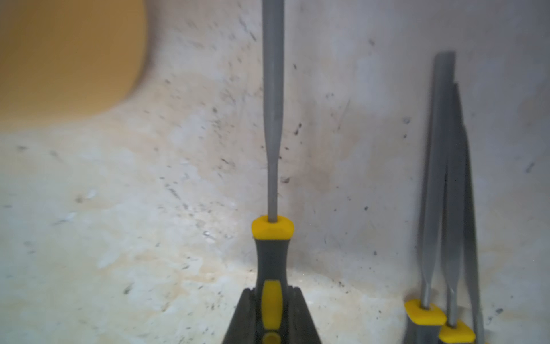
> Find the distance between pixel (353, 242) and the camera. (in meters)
0.10 m
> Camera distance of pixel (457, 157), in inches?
3 in
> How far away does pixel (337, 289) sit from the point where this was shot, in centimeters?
11 cm
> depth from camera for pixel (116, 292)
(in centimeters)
13 cm
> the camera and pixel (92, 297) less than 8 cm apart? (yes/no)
No
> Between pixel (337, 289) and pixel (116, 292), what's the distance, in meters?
0.14 m
